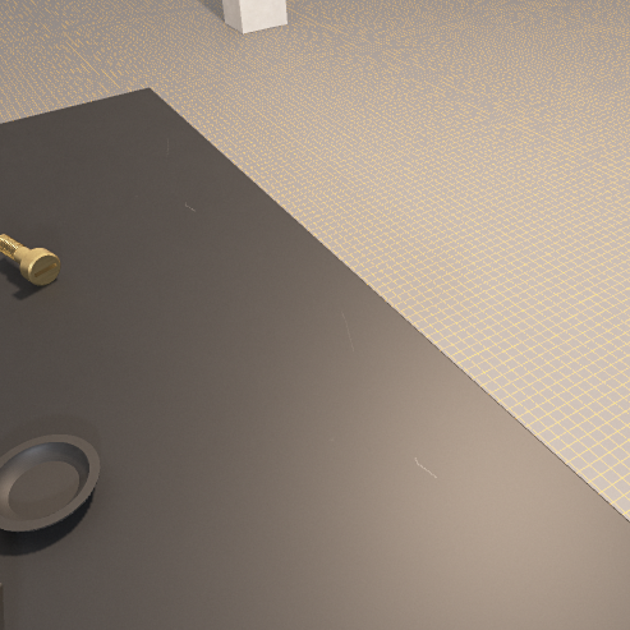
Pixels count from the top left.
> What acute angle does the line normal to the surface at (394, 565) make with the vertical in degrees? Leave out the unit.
0
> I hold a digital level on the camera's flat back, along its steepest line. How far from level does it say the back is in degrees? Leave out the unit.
50
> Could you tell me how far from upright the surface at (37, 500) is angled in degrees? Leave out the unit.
90
